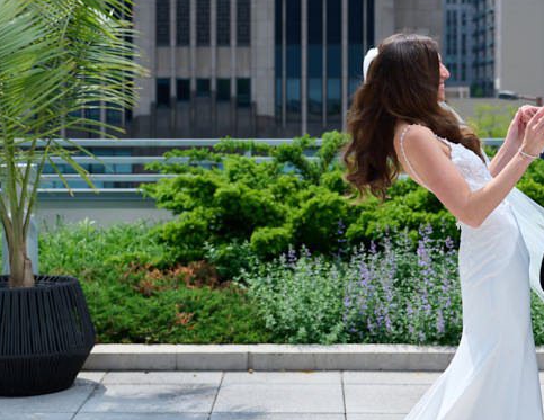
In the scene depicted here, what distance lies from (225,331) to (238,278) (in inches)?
61.7

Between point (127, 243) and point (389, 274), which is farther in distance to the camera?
point (127, 243)

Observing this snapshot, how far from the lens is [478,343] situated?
4967mm

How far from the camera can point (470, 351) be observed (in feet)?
16.4

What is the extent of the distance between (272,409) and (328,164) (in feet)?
18.4

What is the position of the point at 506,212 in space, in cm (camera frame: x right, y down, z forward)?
(101, 1, 509)

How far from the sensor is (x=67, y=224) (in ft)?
49.8

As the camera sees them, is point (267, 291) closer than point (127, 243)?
Yes

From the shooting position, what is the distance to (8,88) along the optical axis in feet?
27.2

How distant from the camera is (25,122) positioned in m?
8.65

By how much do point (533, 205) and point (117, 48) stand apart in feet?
13.7

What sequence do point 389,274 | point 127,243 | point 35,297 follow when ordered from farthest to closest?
point 127,243 → point 389,274 → point 35,297

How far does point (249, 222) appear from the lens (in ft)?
36.3

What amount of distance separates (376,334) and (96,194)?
792 centimetres

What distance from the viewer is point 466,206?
478 centimetres

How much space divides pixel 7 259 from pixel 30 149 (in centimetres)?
134

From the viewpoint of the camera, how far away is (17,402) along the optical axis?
7.85 m

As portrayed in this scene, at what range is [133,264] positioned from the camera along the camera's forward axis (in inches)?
443

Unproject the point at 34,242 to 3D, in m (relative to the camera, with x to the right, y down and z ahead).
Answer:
(-1.79, 0.24, 9.29)

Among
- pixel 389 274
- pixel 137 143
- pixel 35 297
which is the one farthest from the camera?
pixel 137 143

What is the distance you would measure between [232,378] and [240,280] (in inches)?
86.5

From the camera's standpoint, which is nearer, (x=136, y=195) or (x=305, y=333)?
(x=305, y=333)

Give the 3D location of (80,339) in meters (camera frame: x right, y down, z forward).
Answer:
(-1.26, 0.85, 8.09)
